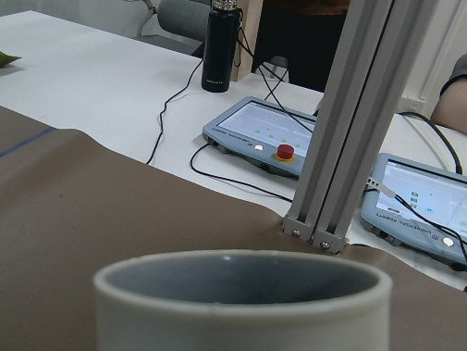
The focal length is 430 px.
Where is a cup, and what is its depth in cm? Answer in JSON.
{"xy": [244, 333], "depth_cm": 9.2}
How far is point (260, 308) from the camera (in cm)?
9.3
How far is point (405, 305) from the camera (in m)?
0.415
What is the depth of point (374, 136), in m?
0.379
